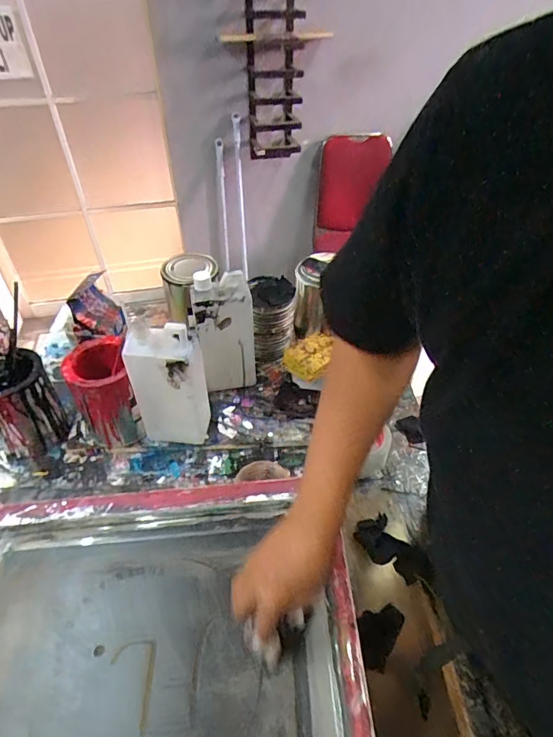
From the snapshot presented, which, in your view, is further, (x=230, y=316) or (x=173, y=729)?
(x=230, y=316)

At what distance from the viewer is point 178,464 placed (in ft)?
2.297

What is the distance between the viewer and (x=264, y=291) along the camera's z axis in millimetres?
819

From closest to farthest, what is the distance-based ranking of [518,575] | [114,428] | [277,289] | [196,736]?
1. [196,736]
2. [518,575]
3. [114,428]
4. [277,289]

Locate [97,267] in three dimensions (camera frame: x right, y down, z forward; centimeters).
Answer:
(-102.8, -58.0, 251.1)

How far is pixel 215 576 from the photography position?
54.4 centimetres

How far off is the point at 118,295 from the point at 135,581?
6.812 feet

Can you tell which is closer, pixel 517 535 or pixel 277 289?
pixel 517 535

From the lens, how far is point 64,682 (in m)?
0.480

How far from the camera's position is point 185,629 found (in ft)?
1.663

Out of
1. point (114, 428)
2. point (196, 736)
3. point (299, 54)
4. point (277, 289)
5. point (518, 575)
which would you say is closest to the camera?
point (196, 736)

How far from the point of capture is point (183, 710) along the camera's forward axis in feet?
1.485

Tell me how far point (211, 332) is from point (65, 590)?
0.408 metres

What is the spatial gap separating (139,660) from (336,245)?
1.903 metres

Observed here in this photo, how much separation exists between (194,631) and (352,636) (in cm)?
18.2

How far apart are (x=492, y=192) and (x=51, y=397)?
0.655 metres

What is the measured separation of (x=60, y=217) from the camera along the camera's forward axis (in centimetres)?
208.8

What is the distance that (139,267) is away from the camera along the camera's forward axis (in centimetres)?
230.9

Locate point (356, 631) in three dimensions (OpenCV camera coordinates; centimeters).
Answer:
(8.4, 27.5, 45.6)

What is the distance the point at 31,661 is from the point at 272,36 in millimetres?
2237

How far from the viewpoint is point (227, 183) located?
2.066 meters

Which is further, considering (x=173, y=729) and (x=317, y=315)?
(x=317, y=315)

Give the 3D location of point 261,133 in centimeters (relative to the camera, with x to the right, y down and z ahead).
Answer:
(-6.1, -94.2, 175.4)
